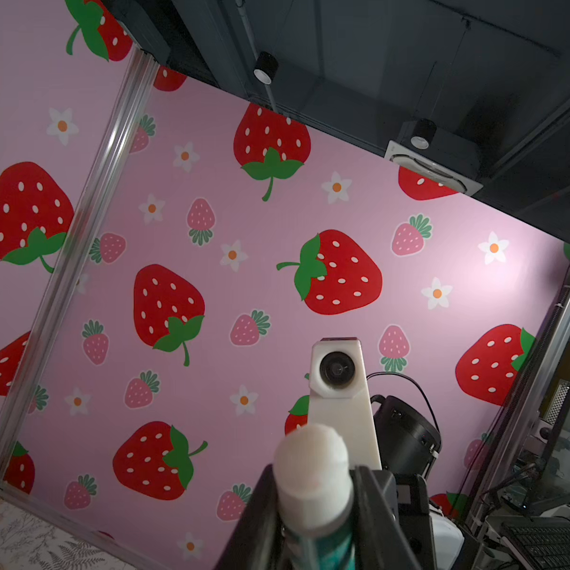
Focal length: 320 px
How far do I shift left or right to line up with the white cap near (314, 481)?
left 0.1in
